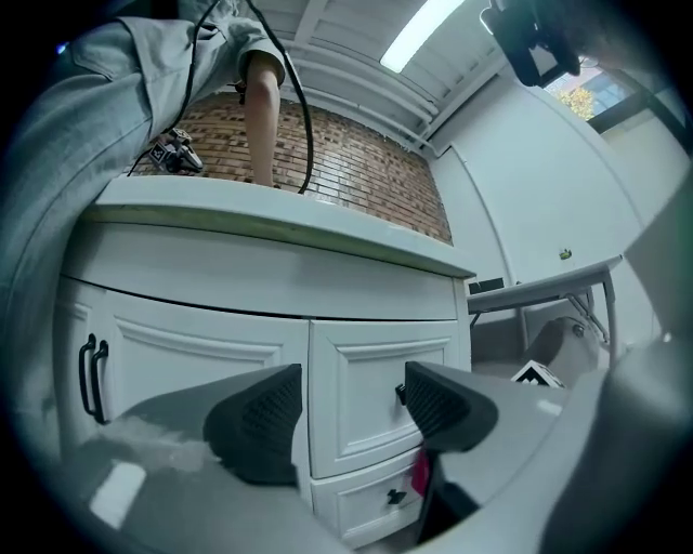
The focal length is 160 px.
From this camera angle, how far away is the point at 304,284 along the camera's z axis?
0.647 ft

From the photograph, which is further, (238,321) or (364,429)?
(364,429)

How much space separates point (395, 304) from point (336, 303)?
9.6 cm

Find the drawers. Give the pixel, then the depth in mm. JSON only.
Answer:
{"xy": [373, 379], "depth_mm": 201}

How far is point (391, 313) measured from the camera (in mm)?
236

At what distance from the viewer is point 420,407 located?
69mm

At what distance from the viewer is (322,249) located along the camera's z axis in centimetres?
21.9

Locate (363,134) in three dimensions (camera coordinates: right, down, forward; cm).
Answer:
(12.8, -129.5, 118.8)

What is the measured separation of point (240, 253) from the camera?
17.4 centimetres

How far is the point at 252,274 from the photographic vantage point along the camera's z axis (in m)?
0.175

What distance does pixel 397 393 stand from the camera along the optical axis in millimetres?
203

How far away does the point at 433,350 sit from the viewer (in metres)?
0.250

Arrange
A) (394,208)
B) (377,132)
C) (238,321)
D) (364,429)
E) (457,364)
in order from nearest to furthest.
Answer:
(238,321) < (364,429) < (457,364) < (394,208) < (377,132)

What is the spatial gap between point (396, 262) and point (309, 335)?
175 millimetres

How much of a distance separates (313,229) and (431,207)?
4.548 feet

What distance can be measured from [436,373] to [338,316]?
15.0 centimetres

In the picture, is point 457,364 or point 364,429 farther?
point 457,364

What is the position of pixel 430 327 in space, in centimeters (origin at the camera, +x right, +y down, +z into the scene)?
(13.8, 8.4, 25.5)
